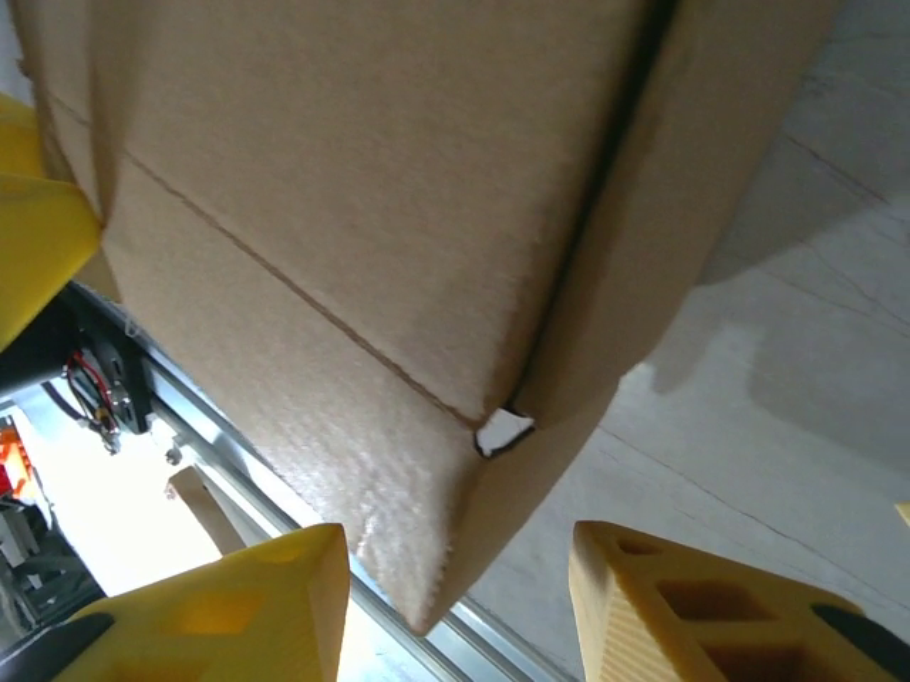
[INFO] sideways and up-down end effector shift to the cardboard @ x=343, y=192: Left by 15 millimetres, then up by 59 millimetres.
